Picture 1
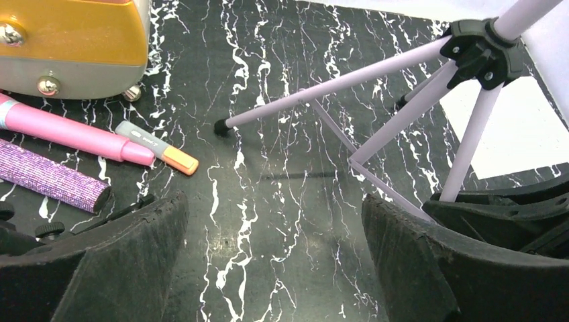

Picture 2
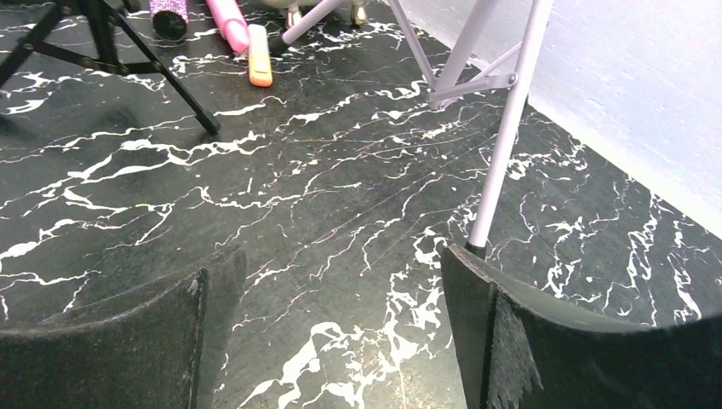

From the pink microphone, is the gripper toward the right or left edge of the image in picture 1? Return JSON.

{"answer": "right"}

